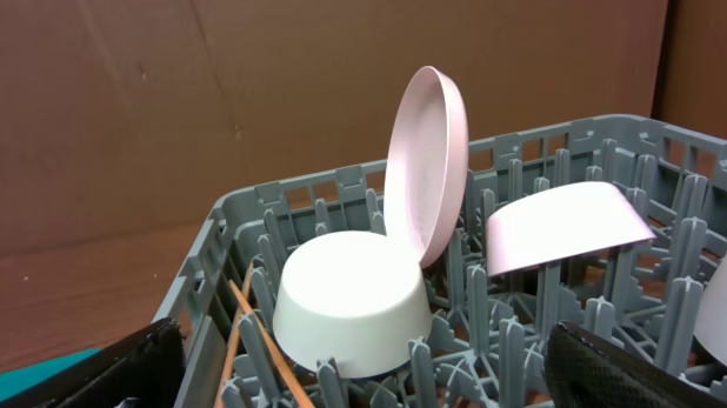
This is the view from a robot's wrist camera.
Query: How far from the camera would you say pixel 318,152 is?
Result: Pixel 318,152 sits about 606 millimetres away.
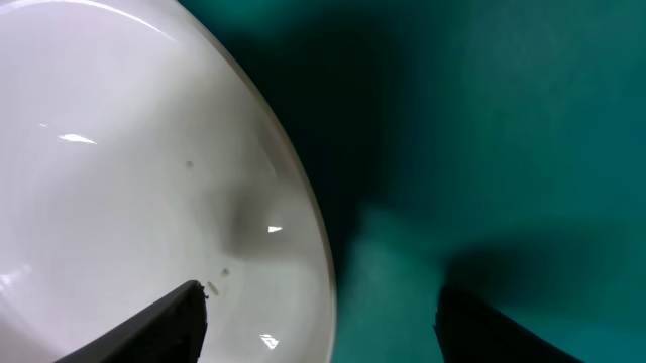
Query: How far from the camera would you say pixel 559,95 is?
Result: Pixel 559,95 sits about 80 millimetres away.
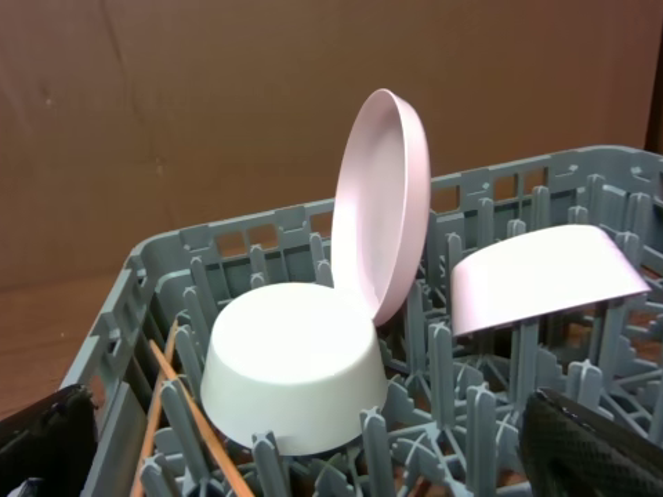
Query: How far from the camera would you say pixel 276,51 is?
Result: Pixel 276,51 sits about 536 millimetres away.
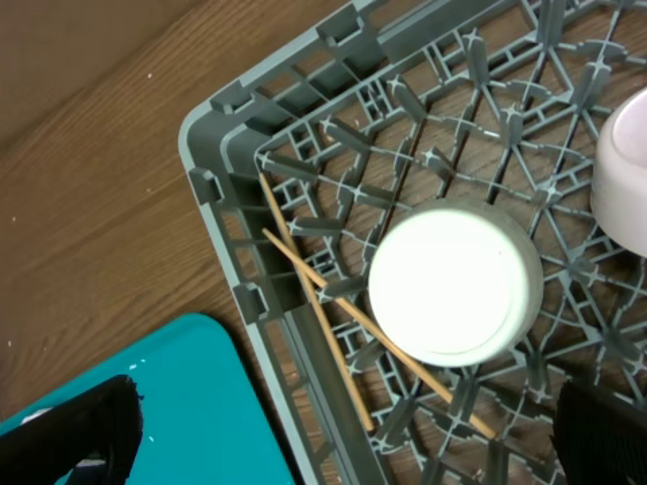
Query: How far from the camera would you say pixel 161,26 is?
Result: Pixel 161,26 sits about 473 millimetres away.
